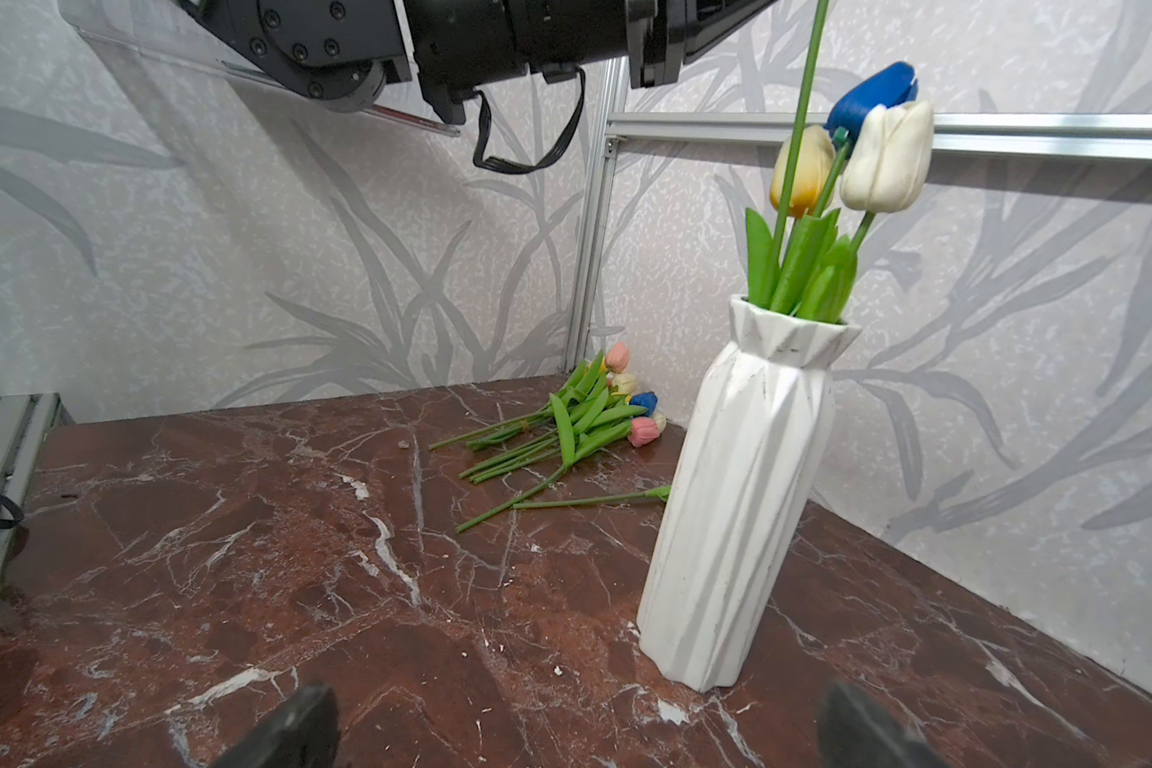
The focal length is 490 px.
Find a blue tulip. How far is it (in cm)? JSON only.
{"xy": [872, 90], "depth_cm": 24.8}
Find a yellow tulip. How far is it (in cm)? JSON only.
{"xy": [802, 171], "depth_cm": 26.9}
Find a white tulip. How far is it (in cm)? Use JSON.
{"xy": [887, 158], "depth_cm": 22.2}
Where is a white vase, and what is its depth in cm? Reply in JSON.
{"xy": [737, 514], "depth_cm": 29.1}
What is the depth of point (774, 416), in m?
0.270
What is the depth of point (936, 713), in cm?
35.3
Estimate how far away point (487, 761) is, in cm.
27.6
